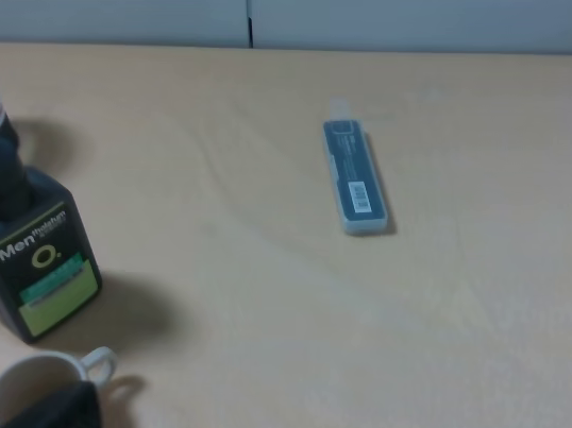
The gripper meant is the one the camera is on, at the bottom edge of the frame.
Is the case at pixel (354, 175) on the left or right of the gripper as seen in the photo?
Right!
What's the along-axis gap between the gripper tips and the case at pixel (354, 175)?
41 cm forward.
